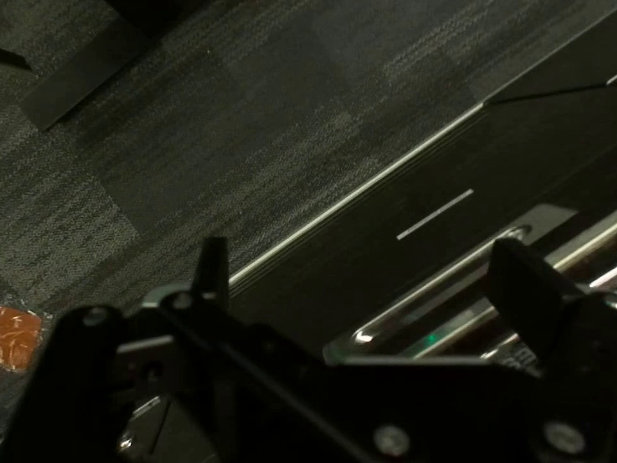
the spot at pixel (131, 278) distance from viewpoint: 1123 millimeters
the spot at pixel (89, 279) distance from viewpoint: 1113 millimeters
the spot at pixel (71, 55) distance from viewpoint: 1026 millimeters
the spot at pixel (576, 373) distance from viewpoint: 87 millimeters
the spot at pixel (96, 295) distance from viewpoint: 1121 millimeters
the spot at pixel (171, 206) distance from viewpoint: 1103 millimeters
